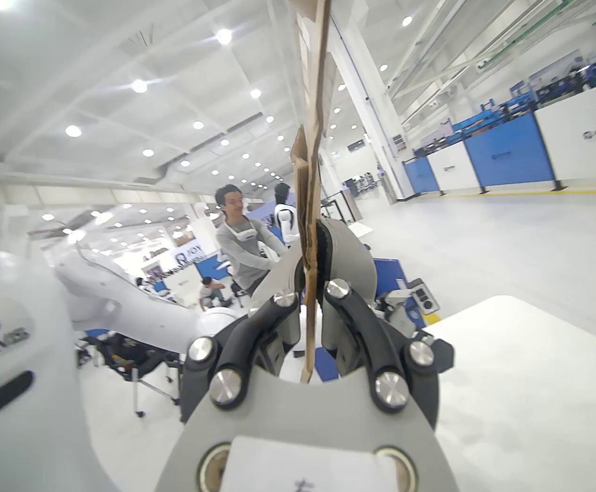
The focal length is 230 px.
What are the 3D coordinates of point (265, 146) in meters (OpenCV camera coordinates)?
(-0.923, -3.056, 6.799)

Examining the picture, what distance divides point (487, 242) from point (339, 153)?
16.432 feet

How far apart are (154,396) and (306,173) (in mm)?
3681

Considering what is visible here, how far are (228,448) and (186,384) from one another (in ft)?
0.076

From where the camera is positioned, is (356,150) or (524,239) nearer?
(524,239)

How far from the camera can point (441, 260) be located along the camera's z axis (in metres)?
2.494

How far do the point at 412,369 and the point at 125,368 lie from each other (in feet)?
11.128

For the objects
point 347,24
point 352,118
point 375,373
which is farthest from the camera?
point 352,118

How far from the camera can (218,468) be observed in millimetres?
51

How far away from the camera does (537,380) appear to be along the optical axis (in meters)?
0.422

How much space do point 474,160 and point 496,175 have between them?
466mm

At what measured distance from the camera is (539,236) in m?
2.007

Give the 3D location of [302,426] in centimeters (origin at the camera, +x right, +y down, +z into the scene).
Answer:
(0.1, 4.4, 5.5)

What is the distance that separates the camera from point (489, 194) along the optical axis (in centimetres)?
375.9

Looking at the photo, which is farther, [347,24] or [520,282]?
[347,24]

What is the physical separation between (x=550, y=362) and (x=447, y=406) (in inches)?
9.46

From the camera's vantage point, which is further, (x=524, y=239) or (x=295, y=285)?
(x=524, y=239)

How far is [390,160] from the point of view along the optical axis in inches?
203.87

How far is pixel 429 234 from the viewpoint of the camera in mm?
3339

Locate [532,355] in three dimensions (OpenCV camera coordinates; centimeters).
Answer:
(53.3, 25.1, 47.4)

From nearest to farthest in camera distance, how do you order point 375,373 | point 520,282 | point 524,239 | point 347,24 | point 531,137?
point 375,373 → point 520,282 → point 524,239 → point 531,137 → point 347,24

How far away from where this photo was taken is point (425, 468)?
0.152ft

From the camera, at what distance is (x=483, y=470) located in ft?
1.129
